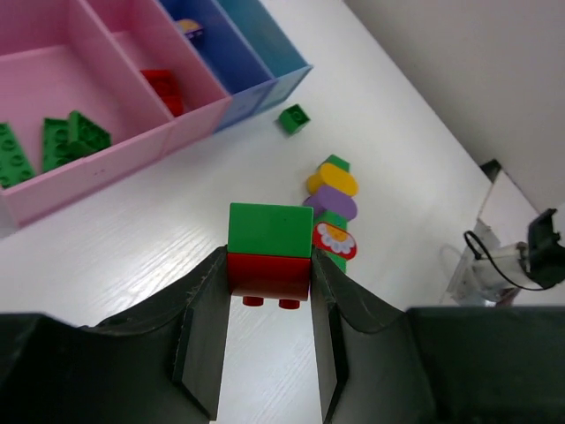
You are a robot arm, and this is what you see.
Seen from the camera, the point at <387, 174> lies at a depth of 57.2 cm.
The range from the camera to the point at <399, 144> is 62.2 cm.
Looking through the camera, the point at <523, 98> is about 66.9 cm away.
